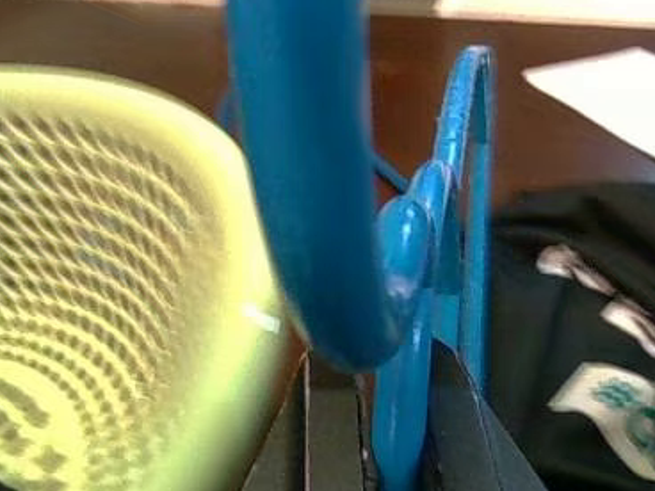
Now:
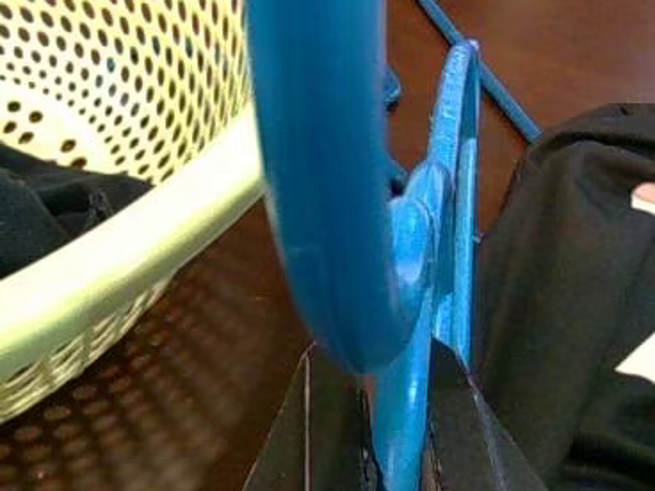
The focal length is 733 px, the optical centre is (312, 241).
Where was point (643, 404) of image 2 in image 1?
[577, 434]
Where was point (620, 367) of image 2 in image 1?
[550, 403]
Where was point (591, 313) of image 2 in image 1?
[519, 366]
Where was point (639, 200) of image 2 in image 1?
[546, 266]
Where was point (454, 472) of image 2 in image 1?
on the gripper
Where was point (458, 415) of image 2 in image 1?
on the gripper
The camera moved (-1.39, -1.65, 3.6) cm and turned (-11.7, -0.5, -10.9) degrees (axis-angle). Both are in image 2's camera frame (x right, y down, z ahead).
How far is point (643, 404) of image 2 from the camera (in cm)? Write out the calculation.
Match in image 1: (577, 434)
Lens distortion: small
With the camera's turn undone = (577, 434) rotated by (11.7, 0.5, 10.9) degrees = (548, 326)
Disparity in x = 548 − 643 = -95 px
Pixels from centre = 548 − 312 = 236 px
Depth = (focal length × move right − pixels from centre × move ahead) / disparity = (733 × (-1.39) − 236 × 3.6) / (-95) = (-1018.87 − 849.6) / (-95) = -1868.47 / (-95) = 19.7 cm
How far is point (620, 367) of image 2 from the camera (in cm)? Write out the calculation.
Match in image 1: (550, 403)
Lens distortion: small
With the camera's turn undone = (550, 403) rotated by (11.7, 0.5, 10.9) degrees = (530, 293)
Disparity in x = 530 − 620 = -90 px
Pixels from centre = 530 − 312 = 218 px
Depth = (focal length × move right − pixels from centre × move ahead) / disparity = (733 × (-1.39) − 218 × 3.6) / (-90) = (-1018.87 − 784.8) / (-90) = -1803.67 / (-90) = 20.0 cm
